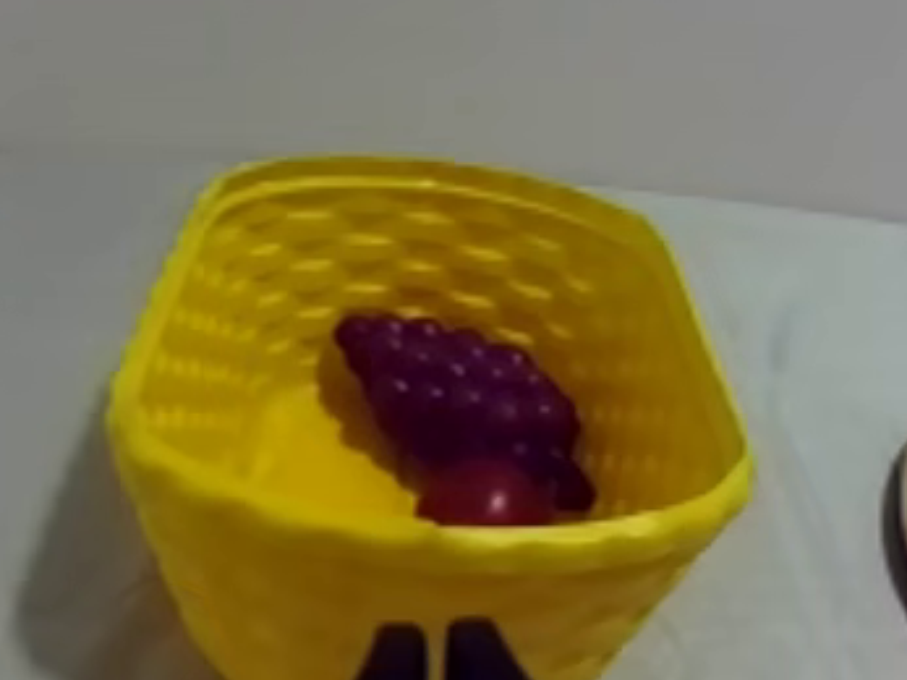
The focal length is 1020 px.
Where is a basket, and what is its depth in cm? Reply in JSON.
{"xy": [320, 605], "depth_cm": 26.0}
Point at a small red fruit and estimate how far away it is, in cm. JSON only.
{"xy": [487, 495], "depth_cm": 35.6}
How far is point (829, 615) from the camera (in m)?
0.39
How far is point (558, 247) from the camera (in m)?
0.44
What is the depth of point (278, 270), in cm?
44.1
